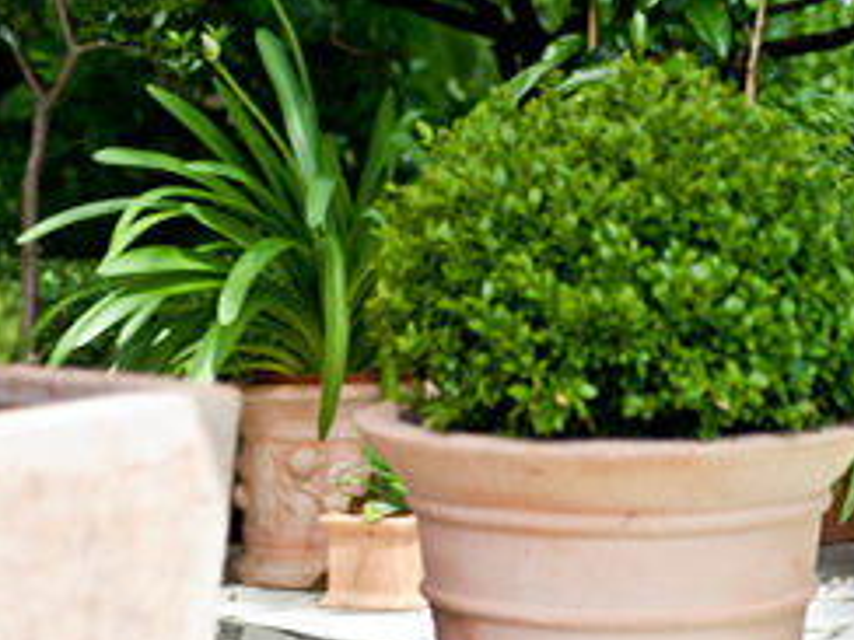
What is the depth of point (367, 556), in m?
5.328
